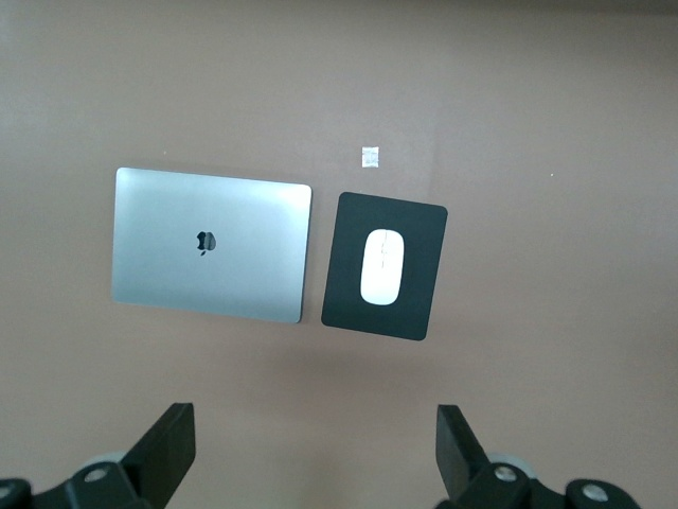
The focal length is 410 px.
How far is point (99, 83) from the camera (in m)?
0.62
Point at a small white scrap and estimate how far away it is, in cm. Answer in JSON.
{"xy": [371, 153], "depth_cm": 60.6}
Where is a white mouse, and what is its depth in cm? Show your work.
Position in the image: (385, 244)
Endpoints: (377, 305), (387, 230)
Apparent span = √((387 − 377)² + (305 − 230)²) = 76 px
Real span ≈ 11.5 cm
Depth = focal length × real span ÷ apparent span = 410 × 11.5 ÷ 76 = 62.0 cm
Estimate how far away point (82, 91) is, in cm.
62.3
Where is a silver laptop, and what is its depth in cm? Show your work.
Position in the image: (210, 244)
Endpoints: (114, 236), (306, 254)
Apparent span = √((306 − 114)² + (254 − 236)²) = 193 px
Real span ≈ 30.3 cm
Depth = focal length × real span ÷ apparent span = 410 × 30.3 ÷ 193 = 64.4 cm
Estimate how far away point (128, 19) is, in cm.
60.7
